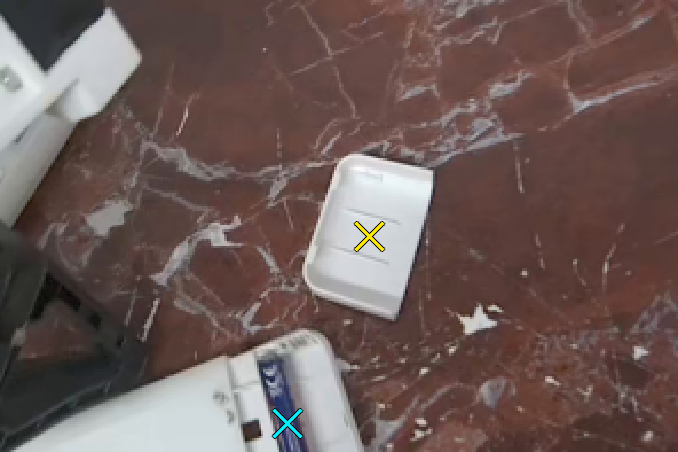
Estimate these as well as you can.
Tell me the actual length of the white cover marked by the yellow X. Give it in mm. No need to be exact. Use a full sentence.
Lengthwise, the white cover marked by the yellow X comes in at around 55 mm.
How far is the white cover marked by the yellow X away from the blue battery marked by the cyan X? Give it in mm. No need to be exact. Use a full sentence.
The 3D distance between the white cover marked by the yellow X and the blue battery marked by the cyan X comes to 71 mm.
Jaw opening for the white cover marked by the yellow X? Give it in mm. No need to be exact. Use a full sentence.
Measured across, the white cover marked by the yellow X comes to 39 mm.
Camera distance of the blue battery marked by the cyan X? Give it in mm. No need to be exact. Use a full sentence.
Judging by eye, the blue battery marked by the cyan X is 239 mm from the camera.
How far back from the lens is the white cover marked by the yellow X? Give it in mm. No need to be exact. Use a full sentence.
The range from the camera to the white cover marked by the yellow X is 266 mm.
